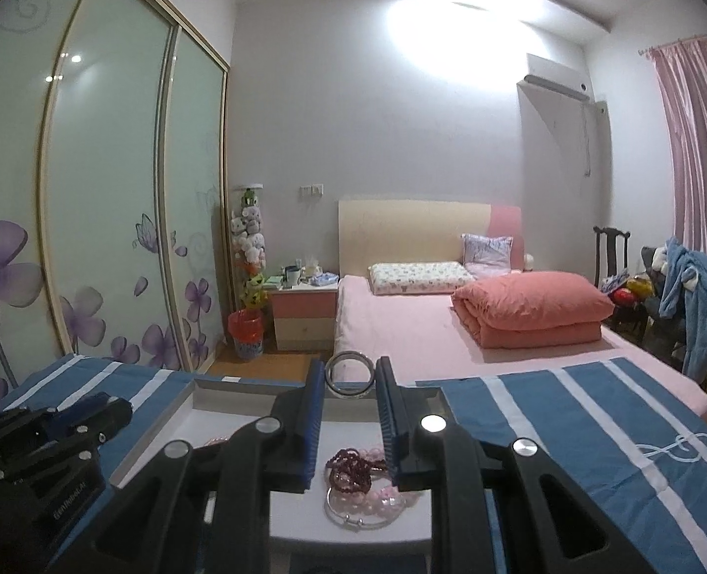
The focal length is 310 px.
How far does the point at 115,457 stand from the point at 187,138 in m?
1.87

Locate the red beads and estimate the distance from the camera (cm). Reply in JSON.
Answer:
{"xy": [349, 470], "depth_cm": 24.6}

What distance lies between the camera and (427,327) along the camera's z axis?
137.5cm

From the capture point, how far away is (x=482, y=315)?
122.0cm

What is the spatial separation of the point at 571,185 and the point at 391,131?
1.75m

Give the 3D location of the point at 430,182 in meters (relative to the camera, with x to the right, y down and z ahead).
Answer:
(0.592, -0.797, 2.184)

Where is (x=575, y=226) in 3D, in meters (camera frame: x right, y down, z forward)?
(2.079, -0.574, 2.259)

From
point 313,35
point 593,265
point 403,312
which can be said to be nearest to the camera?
point 403,312

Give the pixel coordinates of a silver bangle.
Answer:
(350,374)

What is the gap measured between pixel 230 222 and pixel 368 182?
1073 mm

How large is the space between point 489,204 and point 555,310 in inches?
54.68

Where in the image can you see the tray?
(154, 446)

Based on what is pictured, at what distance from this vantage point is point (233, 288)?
2273 millimetres

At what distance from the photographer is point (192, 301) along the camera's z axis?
1.69m

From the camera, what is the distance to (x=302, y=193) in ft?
7.18

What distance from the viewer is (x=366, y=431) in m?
0.32

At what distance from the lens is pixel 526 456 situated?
6.0 centimetres

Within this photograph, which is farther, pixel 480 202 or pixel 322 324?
pixel 480 202

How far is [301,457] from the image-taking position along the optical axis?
0.227 feet

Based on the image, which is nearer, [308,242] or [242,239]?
[242,239]
